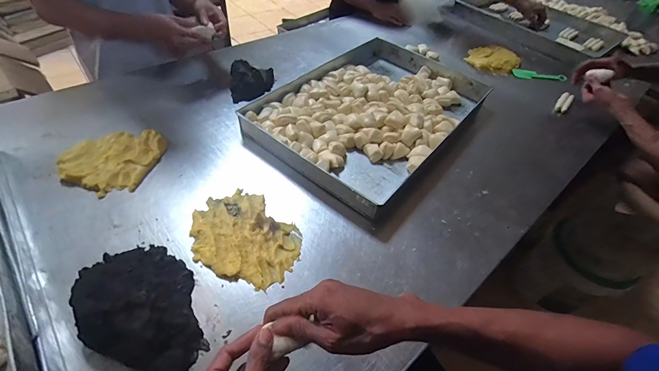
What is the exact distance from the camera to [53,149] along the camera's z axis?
698mm

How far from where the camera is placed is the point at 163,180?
0.64 m

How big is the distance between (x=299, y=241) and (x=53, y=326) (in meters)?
0.38

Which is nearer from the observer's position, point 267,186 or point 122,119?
point 267,186

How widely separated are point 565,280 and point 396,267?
3.750ft

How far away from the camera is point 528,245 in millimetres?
1272

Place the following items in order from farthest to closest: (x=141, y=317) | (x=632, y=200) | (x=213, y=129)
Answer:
1. (x=632, y=200)
2. (x=213, y=129)
3. (x=141, y=317)

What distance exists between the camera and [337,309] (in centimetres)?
32.0

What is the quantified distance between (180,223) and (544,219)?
1.18 m

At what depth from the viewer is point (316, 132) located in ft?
2.47

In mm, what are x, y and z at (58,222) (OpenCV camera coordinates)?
(-488, 67, 562)

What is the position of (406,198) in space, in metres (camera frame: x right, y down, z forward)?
(0.159, 0.027, 0.647)

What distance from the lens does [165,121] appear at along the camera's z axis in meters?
0.79

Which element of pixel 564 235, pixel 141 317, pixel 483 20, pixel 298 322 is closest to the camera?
pixel 298 322

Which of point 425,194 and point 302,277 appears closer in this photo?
point 302,277

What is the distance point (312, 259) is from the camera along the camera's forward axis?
55.5cm

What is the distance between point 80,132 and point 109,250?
1.285ft

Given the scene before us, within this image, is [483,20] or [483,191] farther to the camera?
[483,20]

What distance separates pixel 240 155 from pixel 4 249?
0.41m

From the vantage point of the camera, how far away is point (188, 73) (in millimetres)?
935

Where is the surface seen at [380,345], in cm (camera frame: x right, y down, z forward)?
(5.2, 16.2, 31.7)

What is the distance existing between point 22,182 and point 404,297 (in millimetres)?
749

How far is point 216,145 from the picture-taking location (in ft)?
2.42
